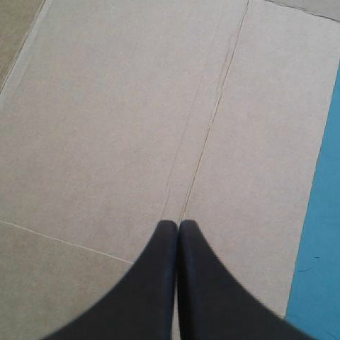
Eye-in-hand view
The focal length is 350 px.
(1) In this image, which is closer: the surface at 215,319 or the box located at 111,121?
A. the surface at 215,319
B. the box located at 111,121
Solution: A. the surface at 215,319
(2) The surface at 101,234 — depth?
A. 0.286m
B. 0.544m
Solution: A. 0.286m
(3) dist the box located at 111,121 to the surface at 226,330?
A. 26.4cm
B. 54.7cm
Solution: A. 26.4cm
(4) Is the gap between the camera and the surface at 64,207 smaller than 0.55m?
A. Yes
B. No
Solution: A. Yes
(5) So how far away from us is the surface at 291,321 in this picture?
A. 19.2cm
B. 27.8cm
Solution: B. 27.8cm
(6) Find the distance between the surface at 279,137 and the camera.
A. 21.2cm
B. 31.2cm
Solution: B. 31.2cm
